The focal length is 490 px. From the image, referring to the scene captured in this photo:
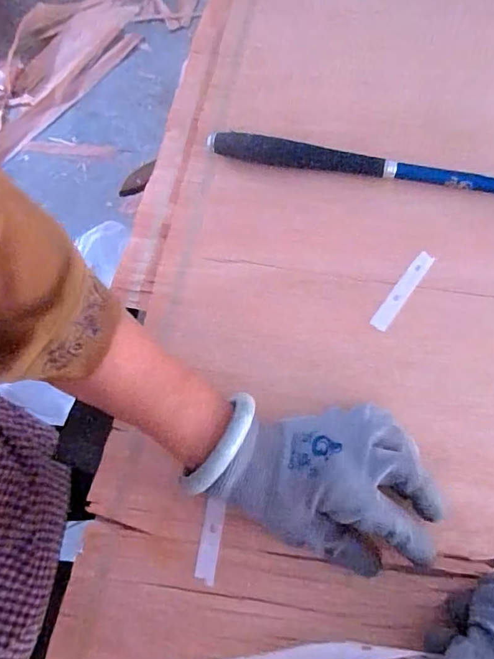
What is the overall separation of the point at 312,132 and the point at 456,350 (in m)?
0.23

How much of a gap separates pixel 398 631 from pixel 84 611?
0.670ft

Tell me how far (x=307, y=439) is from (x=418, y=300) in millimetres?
153

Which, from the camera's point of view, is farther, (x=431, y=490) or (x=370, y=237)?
(x=370, y=237)

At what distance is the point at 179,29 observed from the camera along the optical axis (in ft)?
5.12

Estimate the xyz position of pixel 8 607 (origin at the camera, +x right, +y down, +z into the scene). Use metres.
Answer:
(-0.259, 0.304, 0.578)

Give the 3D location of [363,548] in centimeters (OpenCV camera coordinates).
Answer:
(7.6, 13.7, 31.1)

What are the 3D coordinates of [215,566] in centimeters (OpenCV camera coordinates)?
(-1.8, 15.7, 33.7)

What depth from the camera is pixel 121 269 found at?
42.0cm

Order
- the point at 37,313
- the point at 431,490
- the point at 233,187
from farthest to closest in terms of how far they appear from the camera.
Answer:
1. the point at 233,187
2. the point at 431,490
3. the point at 37,313

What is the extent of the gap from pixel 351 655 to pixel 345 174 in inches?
13.74

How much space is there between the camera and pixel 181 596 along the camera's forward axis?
1.091 feet

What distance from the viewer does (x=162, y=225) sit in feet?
1.41

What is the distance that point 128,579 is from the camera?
13.45 inches

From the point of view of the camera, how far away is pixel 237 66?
466 millimetres

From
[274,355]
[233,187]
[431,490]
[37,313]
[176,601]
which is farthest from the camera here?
[233,187]

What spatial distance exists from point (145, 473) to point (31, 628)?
1.273 ft

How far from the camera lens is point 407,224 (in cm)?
39.8

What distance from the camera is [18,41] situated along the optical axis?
155.6 centimetres

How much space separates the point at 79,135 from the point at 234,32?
3.729 ft

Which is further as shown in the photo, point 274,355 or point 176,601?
point 274,355

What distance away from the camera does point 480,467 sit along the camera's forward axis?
1.125ft

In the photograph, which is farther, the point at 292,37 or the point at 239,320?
the point at 292,37
